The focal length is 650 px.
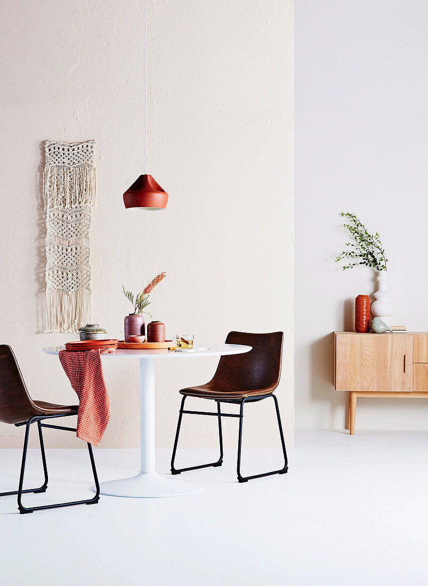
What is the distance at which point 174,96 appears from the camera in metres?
4.06

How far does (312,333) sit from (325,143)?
1418 mm

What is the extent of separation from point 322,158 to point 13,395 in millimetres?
3024

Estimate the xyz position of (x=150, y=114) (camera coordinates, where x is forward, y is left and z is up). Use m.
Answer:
(4.06, 0.40, 1.12)

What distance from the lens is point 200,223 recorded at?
13.3 ft

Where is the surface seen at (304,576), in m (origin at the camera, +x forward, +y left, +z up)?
(2.02, -0.28, -0.88)

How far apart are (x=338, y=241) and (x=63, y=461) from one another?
2482 mm

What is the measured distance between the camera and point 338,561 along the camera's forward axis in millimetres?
2137

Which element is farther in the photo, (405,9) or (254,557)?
(405,9)

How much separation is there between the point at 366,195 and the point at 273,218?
108 centimetres

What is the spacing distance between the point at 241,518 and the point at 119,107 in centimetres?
264

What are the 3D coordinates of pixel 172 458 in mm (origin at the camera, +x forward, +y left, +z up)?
(3361, 213, -864)

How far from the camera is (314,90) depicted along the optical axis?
15.8ft

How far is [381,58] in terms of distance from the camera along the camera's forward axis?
15.7 feet

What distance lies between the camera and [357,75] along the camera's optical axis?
4797 mm

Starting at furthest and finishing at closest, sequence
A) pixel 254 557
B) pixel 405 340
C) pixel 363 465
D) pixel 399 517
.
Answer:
1. pixel 405 340
2. pixel 363 465
3. pixel 399 517
4. pixel 254 557

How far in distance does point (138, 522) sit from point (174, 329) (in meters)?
1.66

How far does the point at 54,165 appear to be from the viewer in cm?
402

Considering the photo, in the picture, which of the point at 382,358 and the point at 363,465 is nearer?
the point at 363,465

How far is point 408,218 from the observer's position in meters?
4.74

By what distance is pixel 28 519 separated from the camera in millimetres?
2586

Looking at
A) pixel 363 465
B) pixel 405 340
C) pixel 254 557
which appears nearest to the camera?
pixel 254 557

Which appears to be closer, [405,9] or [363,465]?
[363,465]
